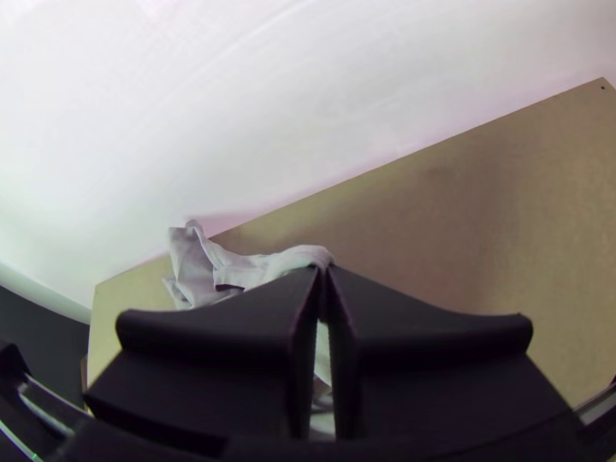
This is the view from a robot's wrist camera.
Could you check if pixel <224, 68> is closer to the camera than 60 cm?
yes
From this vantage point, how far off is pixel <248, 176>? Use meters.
0.393 m
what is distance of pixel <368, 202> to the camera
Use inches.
13.7 in
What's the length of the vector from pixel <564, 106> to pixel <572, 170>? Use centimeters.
10.1 cm
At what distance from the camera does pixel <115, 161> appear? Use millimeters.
341 mm
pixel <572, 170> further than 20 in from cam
no
